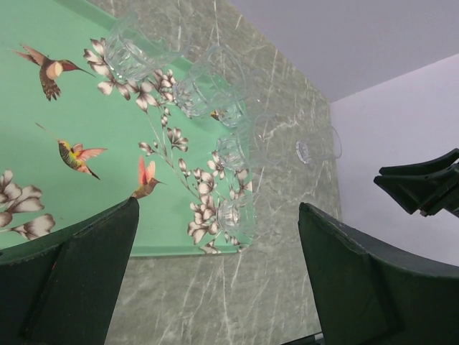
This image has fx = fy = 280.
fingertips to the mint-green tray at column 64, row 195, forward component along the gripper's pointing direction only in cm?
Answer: 8.7 centimeters
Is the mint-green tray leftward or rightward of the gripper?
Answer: left
